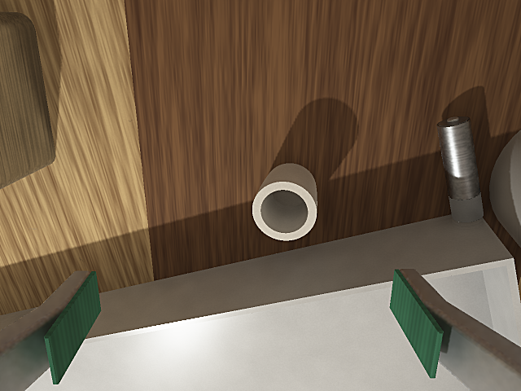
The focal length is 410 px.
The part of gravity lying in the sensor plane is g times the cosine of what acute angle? 65°.
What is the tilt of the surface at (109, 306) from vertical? 0°.
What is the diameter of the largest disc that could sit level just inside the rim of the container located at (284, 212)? 0.02 metres.
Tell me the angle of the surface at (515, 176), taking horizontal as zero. 90°.
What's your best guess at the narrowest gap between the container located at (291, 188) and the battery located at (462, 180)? 0.06 metres.
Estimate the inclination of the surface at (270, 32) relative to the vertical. 90°.
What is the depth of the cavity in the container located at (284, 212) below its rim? 0.03 metres.
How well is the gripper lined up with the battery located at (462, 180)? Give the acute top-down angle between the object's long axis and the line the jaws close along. 72°.
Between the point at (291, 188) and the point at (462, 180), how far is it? 0.08 metres.
